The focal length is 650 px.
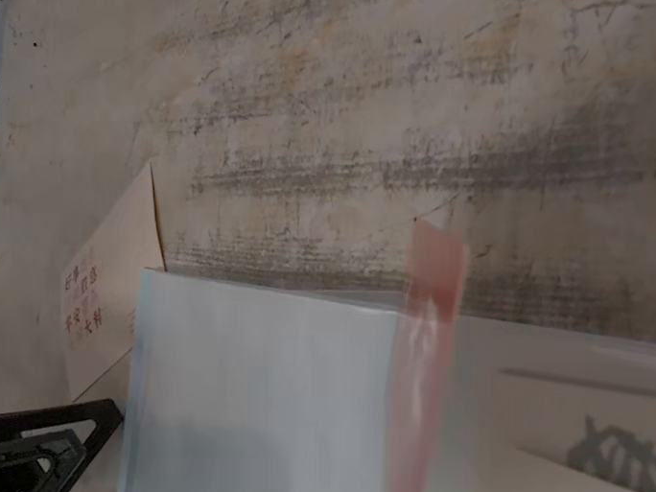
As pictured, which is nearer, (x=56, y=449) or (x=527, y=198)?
(x=527, y=198)

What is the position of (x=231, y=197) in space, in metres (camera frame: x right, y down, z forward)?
(-0.046, -0.021, 0.327)

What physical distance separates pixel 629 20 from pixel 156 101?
0.285 m

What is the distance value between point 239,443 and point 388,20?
0.177m

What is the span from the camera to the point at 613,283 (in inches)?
6.83

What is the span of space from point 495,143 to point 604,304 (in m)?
0.064

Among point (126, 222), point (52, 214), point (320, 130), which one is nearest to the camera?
point (320, 130)

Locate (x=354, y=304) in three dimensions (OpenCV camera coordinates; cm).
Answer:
(1.0, 2.0, 23.1)

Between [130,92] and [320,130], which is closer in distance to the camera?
[320,130]

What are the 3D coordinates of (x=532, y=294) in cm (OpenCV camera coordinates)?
(6.3, 1.4, 19.1)

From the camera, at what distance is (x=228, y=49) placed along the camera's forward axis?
0.348 meters

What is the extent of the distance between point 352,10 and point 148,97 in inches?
7.07

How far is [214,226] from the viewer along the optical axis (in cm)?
33.4

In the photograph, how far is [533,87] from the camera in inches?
8.05

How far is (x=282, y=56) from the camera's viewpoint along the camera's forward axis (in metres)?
0.312

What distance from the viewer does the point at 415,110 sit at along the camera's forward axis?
24.1cm

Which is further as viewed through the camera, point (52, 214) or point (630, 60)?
point (52, 214)

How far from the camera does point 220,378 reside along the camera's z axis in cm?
30.2

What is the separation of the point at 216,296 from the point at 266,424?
6.8 cm

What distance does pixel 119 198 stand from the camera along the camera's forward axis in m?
0.425

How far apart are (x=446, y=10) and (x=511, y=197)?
73 millimetres

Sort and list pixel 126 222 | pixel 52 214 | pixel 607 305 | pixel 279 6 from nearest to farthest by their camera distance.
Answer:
pixel 607 305 → pixel 279 6 → pixel 126 222 → pixel 52 214

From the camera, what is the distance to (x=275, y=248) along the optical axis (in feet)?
0.963
